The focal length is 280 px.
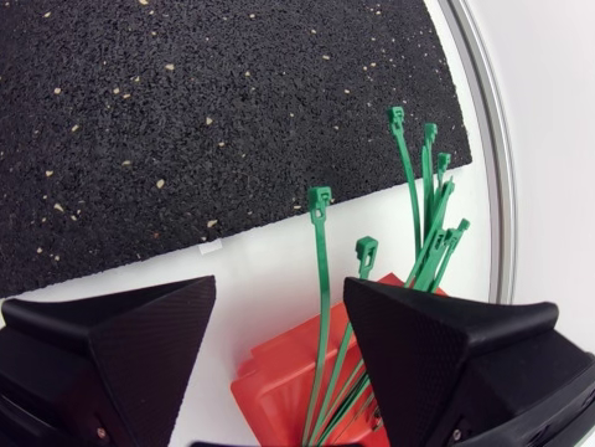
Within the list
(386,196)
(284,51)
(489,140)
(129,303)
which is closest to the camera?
(129,303)

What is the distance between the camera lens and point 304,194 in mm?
188

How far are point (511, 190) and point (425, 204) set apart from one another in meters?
0.314

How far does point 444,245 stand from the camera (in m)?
0.145

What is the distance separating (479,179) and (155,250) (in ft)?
1.303

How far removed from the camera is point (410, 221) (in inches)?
10.23

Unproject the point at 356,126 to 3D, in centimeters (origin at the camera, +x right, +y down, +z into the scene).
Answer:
(4.6, -7.4, 20.5)

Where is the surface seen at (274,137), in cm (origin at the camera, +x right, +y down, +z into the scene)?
(-1.4, -5.5, 17.5)

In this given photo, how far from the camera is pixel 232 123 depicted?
16.1cm

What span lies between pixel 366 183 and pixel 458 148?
155 mm

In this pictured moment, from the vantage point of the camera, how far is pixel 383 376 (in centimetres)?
8.1

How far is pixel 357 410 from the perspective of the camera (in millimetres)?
247

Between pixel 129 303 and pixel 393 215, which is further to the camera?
pixel 393 215

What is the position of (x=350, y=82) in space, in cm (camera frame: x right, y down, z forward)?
(4.3, -11.0, 20.0)

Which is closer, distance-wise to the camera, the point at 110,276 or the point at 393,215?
the point at 110,276

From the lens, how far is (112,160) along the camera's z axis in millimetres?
129

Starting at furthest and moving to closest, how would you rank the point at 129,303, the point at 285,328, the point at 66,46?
the point at 285,328, the point at 66,46, the point at 129,303

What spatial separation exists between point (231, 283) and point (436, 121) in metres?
0.252

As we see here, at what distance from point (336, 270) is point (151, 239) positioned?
13.9 cm

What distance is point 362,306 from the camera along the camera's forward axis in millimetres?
97

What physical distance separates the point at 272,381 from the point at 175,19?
0.220m

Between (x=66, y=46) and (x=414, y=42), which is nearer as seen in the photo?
(x=66, y=46)

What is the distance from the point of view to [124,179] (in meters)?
0.134
